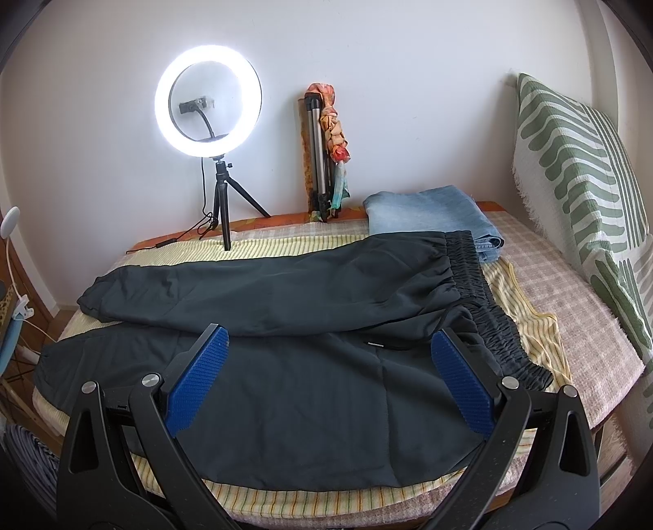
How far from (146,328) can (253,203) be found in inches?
15.63

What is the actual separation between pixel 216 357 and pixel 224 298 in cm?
28.8

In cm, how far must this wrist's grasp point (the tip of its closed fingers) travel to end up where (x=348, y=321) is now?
16.7

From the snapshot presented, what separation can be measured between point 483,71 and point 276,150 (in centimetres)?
59.2

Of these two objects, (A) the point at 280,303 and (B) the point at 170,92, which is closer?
(A) the point at 280,303

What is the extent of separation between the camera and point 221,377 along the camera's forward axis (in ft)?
0.821

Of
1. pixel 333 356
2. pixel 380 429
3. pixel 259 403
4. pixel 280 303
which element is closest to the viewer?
pixel 380 429

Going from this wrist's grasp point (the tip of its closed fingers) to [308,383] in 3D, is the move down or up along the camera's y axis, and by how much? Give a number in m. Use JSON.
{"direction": "down", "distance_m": 0.096}

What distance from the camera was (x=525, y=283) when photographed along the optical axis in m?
0.335

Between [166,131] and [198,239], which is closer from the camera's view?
[166,131]

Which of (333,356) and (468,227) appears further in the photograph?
(468,227)

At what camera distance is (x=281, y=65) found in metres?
0.440

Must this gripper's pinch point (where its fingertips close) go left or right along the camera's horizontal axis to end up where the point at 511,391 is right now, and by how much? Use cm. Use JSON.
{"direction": "right", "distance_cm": 5.7}

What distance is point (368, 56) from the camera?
1.413 feet

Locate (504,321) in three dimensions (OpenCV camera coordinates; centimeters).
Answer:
(19.9, 7.3, 22.5)

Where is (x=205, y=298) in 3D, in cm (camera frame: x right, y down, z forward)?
(-19.7, 6.8, 37.0)

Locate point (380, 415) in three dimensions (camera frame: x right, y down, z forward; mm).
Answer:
(50, 150, 199)

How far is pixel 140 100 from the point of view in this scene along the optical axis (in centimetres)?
43.4

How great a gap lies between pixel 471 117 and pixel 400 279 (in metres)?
0.506

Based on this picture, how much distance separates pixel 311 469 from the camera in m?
0.160

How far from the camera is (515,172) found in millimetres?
508

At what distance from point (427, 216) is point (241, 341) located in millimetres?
409

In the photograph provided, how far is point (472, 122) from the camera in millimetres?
509

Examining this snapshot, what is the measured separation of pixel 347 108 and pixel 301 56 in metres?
0.167

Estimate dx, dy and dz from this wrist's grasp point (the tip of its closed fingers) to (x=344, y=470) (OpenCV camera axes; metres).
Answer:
(0.013, 0.146, 0.027)

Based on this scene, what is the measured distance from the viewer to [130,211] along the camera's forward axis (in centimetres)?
61.6

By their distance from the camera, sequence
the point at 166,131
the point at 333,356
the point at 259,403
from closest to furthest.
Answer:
1. the point at 259,403
2. the point at 333,356
3. the point at 166,131
